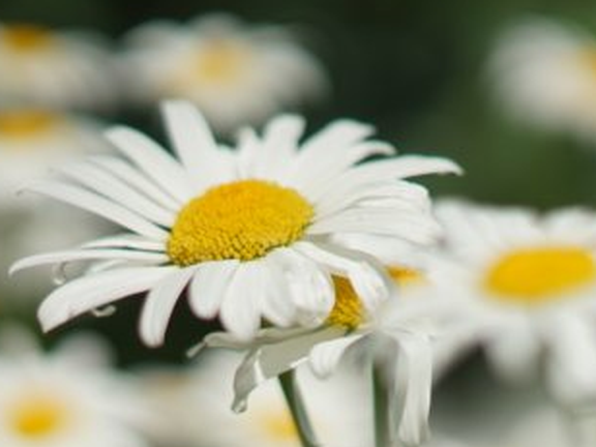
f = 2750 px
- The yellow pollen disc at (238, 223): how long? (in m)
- The longest measurement of the yellow pollen disc at (238, 223) is around 0.020 m.
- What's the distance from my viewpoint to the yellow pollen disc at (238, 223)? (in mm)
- The estimated depth of the yellow pollen disc at (238, 223) from the camera is 370 mm.
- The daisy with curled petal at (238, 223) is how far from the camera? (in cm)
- The distance from the camera to the daisy with curled petal at (238, 223) is 37.0 cm.
